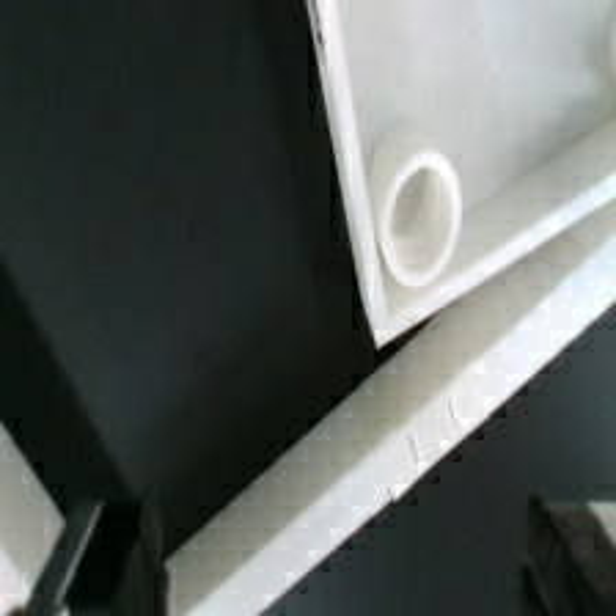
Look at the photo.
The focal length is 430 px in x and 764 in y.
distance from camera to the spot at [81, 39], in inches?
6.6 in

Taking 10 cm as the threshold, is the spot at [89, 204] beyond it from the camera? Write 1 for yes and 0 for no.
1

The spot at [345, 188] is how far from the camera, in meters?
0.179 m

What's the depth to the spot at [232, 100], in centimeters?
18.1 cm

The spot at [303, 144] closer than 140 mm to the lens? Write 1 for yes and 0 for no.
0

